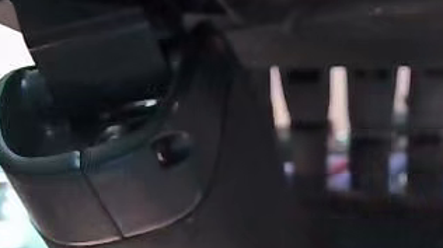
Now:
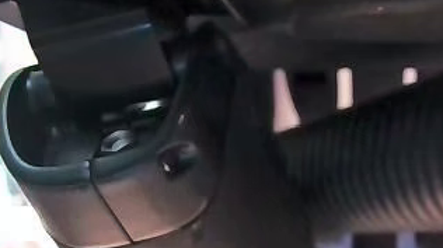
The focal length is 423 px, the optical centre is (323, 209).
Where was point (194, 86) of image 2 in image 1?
on the gripper
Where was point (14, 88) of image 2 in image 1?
on the gripper
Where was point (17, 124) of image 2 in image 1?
on the gripper
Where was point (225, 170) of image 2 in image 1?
on the gripper
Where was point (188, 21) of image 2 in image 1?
on the gripper
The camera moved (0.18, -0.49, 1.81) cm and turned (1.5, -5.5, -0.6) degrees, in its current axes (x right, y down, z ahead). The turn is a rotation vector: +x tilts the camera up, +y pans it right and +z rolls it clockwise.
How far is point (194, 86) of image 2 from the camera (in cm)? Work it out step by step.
In image 1: it moves with the camera, so can't triangulate
Depth ≈ 6.2 cm
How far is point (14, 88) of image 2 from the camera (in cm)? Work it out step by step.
In image 1: it moves with the camera, so can't triangulate
Depth ≈ 6.1 cm
